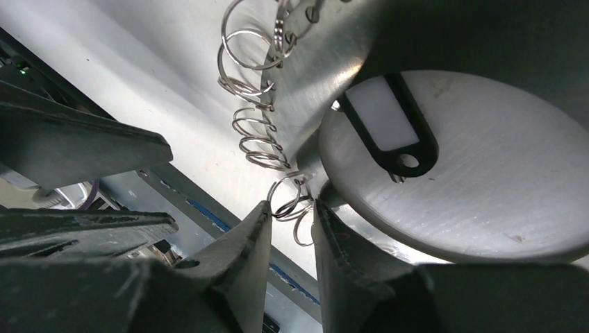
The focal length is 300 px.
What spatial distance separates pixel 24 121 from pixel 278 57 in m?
0.101

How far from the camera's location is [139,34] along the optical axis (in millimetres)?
145

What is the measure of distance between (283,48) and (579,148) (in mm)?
80

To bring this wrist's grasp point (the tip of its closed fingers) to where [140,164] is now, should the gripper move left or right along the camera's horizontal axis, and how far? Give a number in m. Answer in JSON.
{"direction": "left", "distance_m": 0.074}

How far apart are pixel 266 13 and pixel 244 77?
30 millimetres

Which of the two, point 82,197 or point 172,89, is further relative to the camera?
point 82,197

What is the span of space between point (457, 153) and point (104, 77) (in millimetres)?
228

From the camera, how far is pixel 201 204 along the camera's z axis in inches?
11.68

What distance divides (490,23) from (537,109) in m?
0.024

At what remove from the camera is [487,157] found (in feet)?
0.277

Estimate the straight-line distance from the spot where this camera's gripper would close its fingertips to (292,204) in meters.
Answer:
0.016

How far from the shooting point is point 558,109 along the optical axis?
0.219 ft

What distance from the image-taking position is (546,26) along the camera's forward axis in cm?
5.8

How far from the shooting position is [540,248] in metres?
0.095

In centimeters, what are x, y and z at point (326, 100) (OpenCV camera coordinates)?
(1.1, -2.1, 9.9)

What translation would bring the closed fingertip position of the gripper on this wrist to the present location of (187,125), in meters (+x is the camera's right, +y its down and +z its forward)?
(-0.063, -0.042, 0.036)

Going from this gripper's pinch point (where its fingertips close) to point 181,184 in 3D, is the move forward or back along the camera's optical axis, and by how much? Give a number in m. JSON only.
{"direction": "forward", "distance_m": 0.141}

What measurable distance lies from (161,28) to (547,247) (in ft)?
0.547

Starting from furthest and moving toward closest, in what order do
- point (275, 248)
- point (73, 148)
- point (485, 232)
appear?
point (275, 248)
point (73, 148)
point (485, 232)

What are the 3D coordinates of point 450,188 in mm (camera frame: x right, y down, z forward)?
(53, 8, 99)

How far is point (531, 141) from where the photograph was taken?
0.075m

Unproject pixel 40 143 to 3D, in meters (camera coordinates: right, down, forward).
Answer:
(-0.103, -0.008, 0.123)

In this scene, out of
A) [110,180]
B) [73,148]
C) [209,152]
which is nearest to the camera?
[73,148]

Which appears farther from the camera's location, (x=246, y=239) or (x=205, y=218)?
(x=205, y=218)

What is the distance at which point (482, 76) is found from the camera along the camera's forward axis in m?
0.071

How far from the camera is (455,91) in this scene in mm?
77
